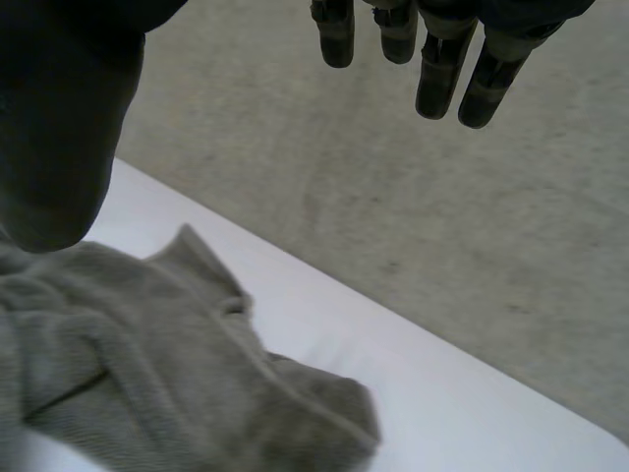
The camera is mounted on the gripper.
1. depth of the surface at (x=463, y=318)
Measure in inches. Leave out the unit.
25.7
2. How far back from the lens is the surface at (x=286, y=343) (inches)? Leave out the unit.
19.1
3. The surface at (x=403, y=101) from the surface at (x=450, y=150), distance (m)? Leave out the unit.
0.111
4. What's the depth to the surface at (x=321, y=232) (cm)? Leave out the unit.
72.5
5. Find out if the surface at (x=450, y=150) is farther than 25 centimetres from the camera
yes
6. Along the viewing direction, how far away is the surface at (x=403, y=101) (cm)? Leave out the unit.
62.9
